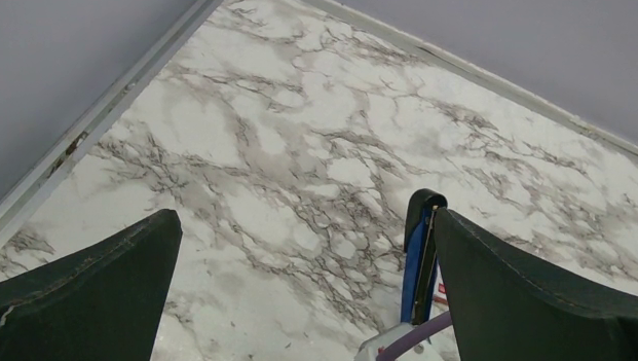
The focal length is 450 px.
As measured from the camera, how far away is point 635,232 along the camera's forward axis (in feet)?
1.950

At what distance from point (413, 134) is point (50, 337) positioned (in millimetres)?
544

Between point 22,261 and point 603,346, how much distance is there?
1.525ft

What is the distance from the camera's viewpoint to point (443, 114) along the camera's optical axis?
620 millimetres

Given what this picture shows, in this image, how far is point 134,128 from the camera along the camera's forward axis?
1.633 ft

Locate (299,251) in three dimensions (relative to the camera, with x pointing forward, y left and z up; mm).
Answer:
(472, 20, -74)

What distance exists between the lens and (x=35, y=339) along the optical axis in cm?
7.6

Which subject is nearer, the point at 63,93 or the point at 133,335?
the point at 133,335

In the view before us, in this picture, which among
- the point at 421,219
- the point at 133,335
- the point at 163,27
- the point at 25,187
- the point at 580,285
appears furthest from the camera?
the point at 163,27

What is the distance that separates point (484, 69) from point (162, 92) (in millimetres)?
480

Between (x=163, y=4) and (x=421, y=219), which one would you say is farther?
(x=163, y=4)

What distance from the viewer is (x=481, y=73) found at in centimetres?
68.2

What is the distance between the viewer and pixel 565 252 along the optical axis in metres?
0.551

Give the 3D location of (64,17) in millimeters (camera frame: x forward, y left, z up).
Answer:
(432, 250, 159)

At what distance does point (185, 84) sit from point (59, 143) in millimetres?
153

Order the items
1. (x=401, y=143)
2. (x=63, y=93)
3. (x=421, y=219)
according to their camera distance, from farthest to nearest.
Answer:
(x=401, y=143)
(x=63, y=93)
(x=421, y=219)

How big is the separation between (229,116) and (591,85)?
53.3 centimetres

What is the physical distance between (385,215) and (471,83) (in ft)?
0.933

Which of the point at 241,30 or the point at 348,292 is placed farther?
the point at 241,30

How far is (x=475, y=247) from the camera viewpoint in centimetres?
11.1

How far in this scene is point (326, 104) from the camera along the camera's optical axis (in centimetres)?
57.9

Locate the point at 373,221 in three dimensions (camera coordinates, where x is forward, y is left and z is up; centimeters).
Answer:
(51.0, -6.2, -4.7)

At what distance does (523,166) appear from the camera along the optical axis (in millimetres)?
606
